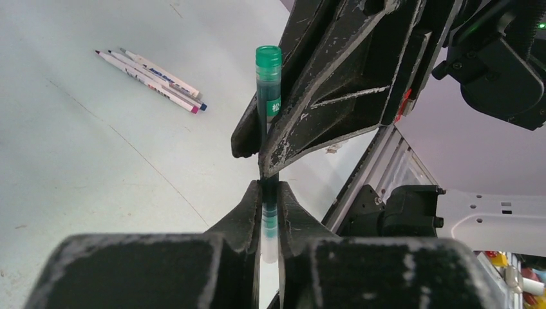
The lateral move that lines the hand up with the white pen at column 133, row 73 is 16.9 centimetres left.
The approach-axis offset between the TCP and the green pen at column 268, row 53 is 1.1 centimetres.
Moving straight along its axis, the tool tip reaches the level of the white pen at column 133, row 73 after 20.9 centimetres.
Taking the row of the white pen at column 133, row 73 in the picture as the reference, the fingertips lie below it.
